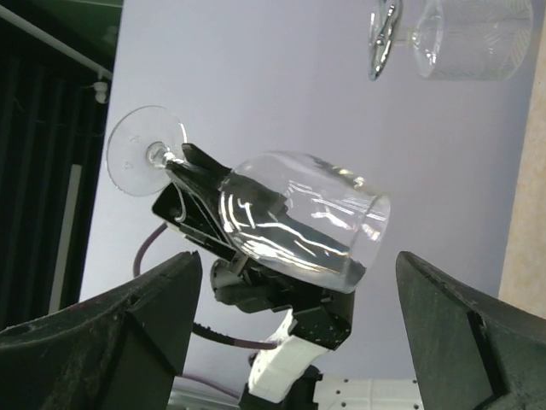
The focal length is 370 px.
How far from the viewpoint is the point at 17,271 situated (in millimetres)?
2077

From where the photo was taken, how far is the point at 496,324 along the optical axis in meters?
0.075

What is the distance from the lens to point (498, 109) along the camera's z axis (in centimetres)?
75.5

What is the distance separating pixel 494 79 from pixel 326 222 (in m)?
0.229

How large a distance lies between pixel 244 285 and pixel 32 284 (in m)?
2.253

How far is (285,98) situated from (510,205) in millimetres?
549

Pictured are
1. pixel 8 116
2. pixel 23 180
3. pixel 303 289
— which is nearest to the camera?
pixel 303 289

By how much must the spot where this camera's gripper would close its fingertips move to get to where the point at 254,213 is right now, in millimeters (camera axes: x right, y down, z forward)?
(-19, -17, 44)

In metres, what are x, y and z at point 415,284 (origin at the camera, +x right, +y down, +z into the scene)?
(0.048, 0.027, 0.121)

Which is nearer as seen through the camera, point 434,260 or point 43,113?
point 434,260

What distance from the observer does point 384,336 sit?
80.2cm

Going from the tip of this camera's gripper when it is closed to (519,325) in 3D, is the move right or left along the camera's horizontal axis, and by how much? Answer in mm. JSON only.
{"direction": "right", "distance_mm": 43}

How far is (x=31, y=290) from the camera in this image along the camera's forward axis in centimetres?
218.0

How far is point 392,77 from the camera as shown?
795 millimetres

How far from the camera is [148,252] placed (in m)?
0.900

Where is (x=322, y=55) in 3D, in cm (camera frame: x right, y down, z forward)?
(11.3, -33.4, 82.1)

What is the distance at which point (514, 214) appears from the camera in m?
0.683

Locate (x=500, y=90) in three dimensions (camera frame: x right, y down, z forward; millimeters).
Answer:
(493, -247, 754)

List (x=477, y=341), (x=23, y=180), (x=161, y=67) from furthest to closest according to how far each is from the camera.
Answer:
(x=23, y=180), (x=161, y=67), (x=477, y=341)

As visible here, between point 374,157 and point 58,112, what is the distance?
2033 millimetres

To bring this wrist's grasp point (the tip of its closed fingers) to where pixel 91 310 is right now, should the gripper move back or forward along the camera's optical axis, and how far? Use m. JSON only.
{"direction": "back", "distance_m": 0.059}

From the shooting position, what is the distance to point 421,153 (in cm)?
78.6

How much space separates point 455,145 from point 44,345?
2.775ft

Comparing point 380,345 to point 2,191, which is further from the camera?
point 2,191

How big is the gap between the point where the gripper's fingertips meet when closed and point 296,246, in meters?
0.036

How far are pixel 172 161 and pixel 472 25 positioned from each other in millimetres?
248
